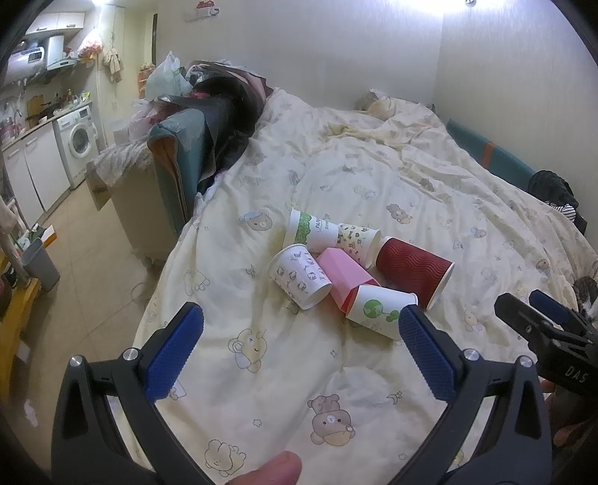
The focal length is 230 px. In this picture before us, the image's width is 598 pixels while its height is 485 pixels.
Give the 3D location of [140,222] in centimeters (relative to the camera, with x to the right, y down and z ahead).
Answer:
(-59.3, -6.3, 70.5)

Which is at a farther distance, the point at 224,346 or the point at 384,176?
the point at 384,176

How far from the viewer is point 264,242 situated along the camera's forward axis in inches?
14.50

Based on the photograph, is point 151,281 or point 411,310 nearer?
point 411,310

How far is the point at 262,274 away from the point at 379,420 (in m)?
0.265

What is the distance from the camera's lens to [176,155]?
1.238 ft

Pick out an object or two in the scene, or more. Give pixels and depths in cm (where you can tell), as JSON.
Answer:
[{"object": "green-banded white cup", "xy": [310, 231], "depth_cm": 36.0}, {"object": "pink cup", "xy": [344, 276], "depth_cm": 30.3}, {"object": "dotted cup", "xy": [357, 241], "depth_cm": 36.1}, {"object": "red ribbed cup", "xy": [413, 267], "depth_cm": 31.7}, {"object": "washing machine", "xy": [80, 140]}, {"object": "white cartoon-print cup", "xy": [299, 276], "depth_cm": 29.0}]

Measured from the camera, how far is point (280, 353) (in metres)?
0.261

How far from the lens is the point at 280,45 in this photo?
1.072 meters

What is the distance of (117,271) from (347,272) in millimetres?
1129

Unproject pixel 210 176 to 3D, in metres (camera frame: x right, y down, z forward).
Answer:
(-0.240, -0.170, 0.570)

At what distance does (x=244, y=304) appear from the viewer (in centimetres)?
29.4

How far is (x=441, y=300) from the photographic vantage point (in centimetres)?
33.8

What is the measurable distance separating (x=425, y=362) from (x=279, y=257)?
245mm

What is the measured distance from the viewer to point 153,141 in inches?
13.29

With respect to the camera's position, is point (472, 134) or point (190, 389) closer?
point (190, 389)

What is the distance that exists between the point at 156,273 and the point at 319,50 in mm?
1608

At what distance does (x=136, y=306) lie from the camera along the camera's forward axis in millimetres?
767
